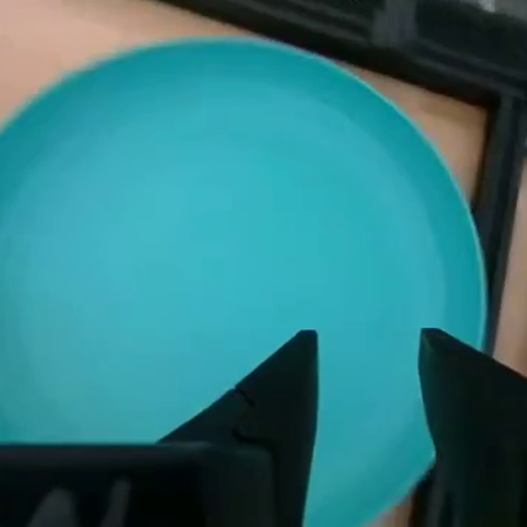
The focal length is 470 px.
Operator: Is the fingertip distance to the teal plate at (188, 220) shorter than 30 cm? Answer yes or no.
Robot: yes
